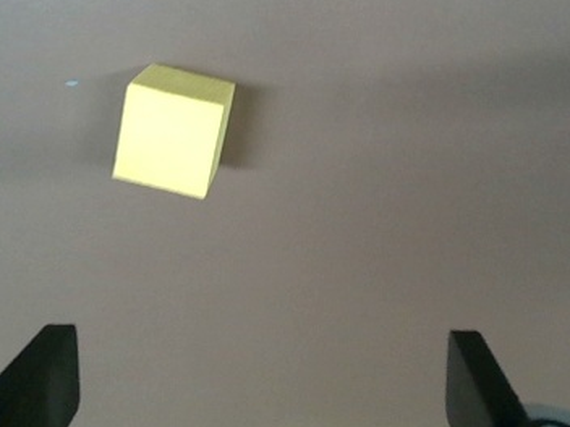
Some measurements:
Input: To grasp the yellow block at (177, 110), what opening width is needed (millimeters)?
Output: 62mm
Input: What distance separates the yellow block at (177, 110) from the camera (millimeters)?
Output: 384mm
